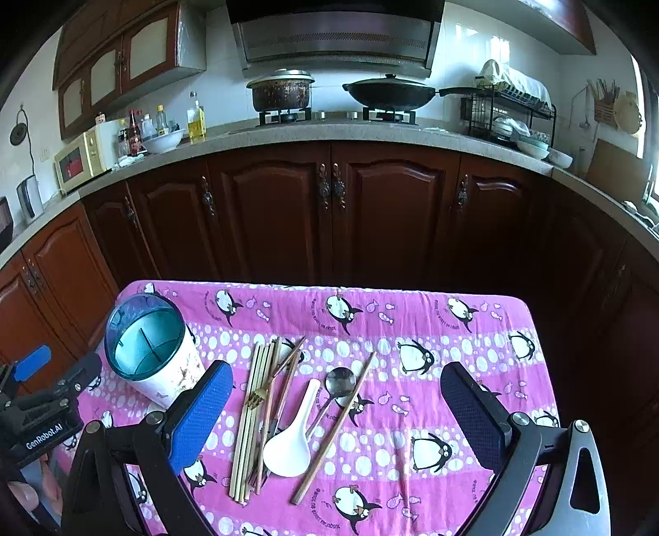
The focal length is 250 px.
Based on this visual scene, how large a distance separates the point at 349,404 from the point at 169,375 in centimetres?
22.4

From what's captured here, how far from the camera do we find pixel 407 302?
38.4cm

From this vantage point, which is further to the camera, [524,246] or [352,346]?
[524,246]

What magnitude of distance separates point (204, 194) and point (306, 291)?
620 mm

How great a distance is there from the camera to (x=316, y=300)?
396 millimetres

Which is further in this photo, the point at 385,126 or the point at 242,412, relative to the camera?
the point at 385,126

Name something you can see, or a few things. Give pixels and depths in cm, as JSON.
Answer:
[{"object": "white spoon", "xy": [290, 447], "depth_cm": 26.2}, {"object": "metal spoon", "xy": [340, 382], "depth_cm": 33.5}, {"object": "chopsticks", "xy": [251, 412], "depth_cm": 29.7}, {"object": "divided holder", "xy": [150, 351], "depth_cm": 28.3}]

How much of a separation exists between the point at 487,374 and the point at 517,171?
72.6 centimetres

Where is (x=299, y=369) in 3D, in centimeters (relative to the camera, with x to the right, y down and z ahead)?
(-4.7, 11.0, 35.4)

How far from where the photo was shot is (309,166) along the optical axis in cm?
69.0

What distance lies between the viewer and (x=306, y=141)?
0.64 meters

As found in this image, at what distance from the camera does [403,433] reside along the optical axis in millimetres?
272

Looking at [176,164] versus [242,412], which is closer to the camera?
[242,412]

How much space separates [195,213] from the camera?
79.1 centimetres

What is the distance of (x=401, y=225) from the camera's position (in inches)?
31.56

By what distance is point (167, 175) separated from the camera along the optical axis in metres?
0.69

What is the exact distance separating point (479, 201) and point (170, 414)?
91.8 cm

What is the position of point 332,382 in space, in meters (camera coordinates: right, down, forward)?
(0.000, 0.123, 0.335)
